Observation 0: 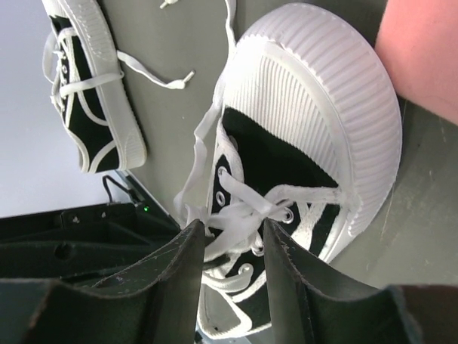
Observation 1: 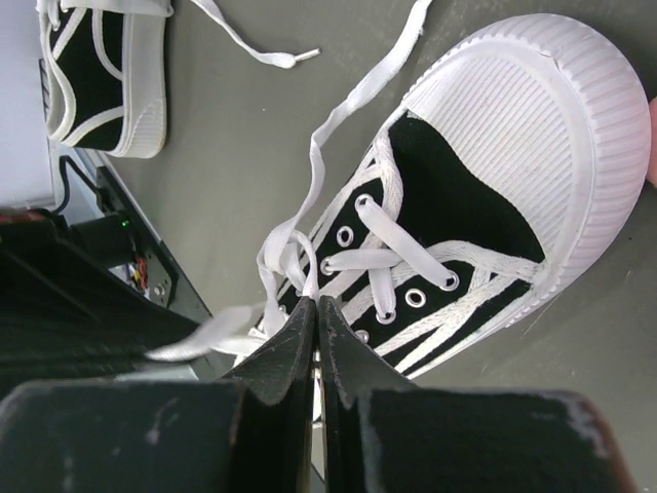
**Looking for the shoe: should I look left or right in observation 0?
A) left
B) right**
B)

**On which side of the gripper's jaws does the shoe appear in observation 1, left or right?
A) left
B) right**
A)

